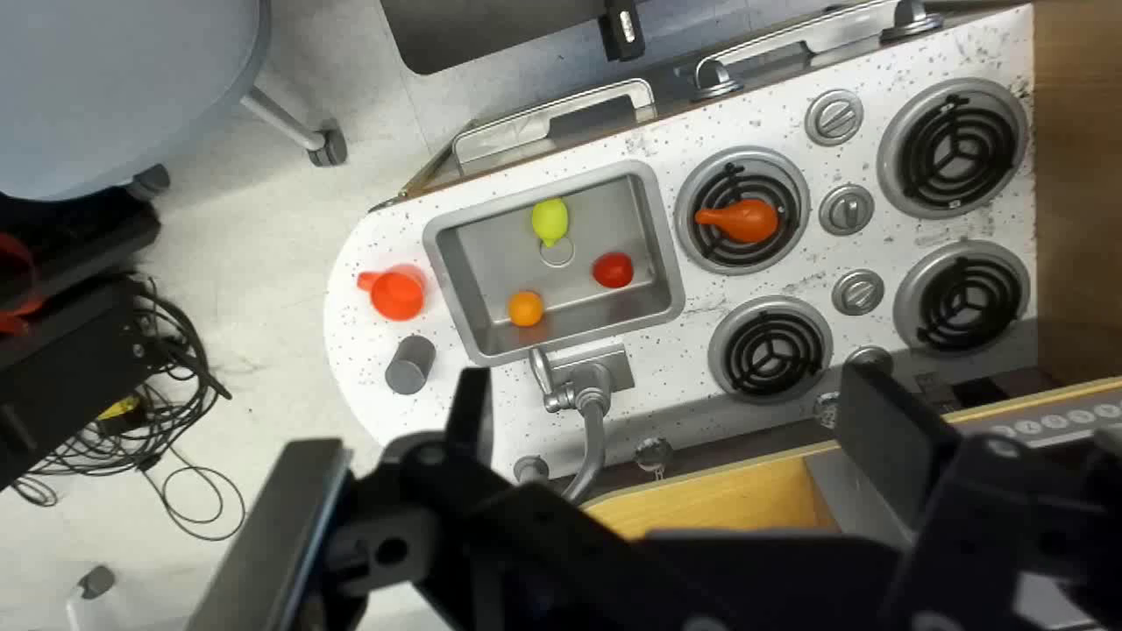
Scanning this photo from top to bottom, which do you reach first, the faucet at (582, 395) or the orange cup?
The orange cup

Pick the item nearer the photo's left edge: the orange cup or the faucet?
The orange cup

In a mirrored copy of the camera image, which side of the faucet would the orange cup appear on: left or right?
Right

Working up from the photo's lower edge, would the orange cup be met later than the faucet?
Yes

